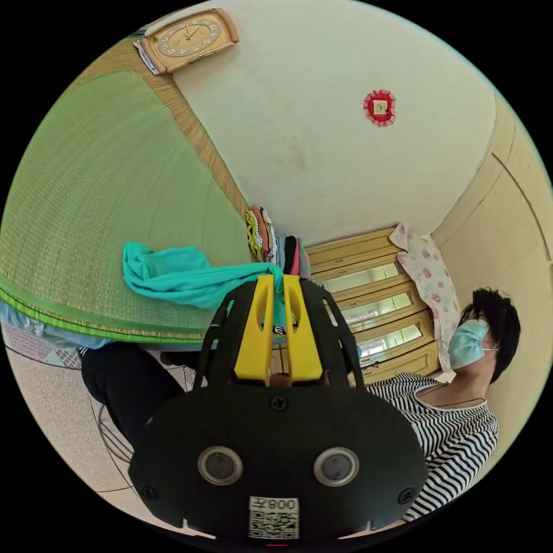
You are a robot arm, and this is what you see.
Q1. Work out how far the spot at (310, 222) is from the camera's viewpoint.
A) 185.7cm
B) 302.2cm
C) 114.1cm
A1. A

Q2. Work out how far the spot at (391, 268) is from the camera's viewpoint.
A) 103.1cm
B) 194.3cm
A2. B

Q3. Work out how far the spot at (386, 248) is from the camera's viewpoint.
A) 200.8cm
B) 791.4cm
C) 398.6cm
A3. A

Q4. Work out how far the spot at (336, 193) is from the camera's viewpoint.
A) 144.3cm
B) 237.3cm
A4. A

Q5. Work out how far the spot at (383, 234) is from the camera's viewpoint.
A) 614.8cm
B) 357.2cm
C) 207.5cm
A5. C

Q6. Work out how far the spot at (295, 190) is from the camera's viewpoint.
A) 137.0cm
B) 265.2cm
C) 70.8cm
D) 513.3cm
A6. A

